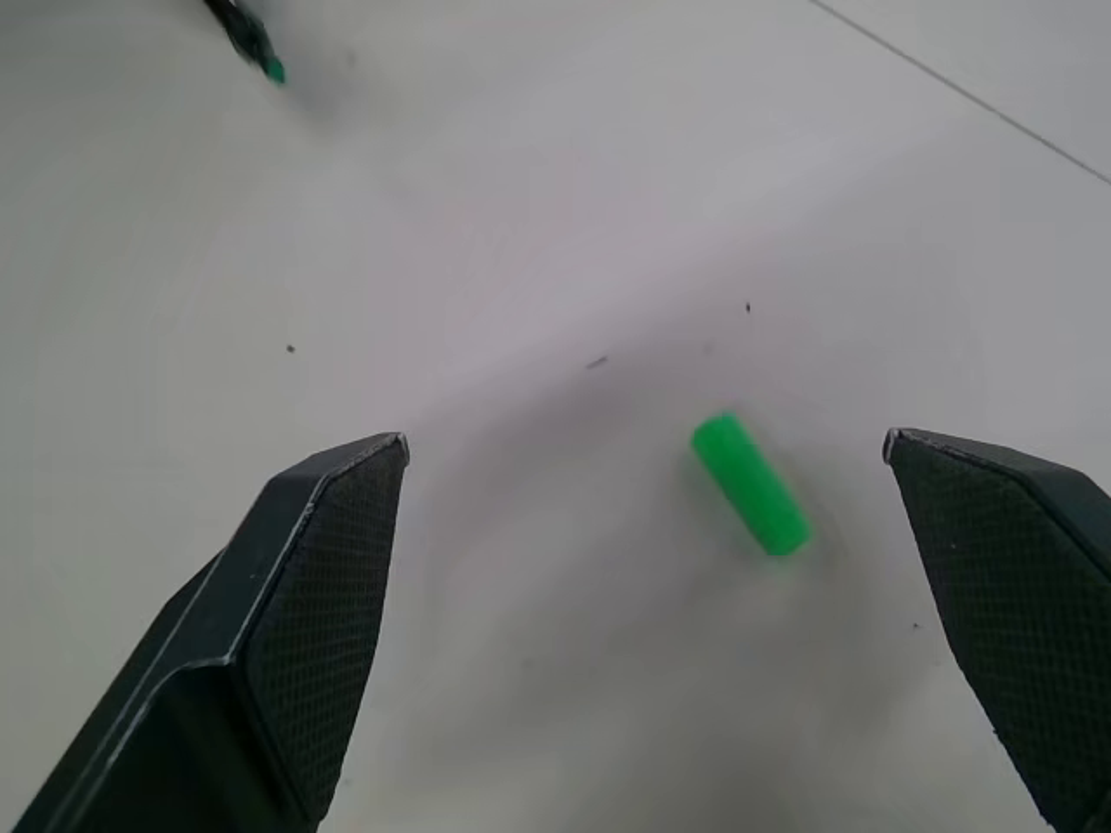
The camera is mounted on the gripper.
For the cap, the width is 1.2 cm.
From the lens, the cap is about 15.0 cm away.
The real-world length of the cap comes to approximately 3.5 cm.
